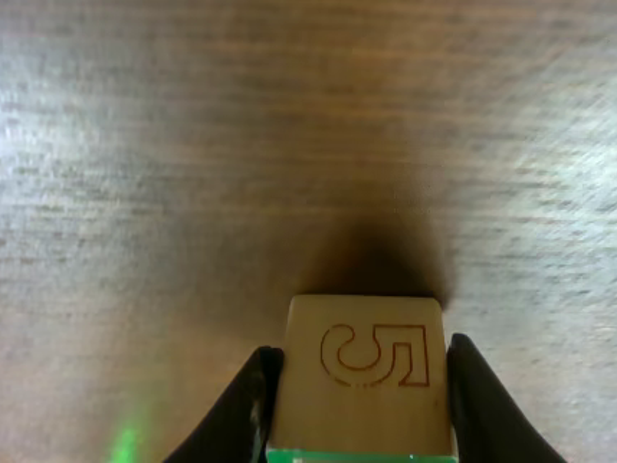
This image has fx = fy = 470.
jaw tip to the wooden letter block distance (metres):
0.02
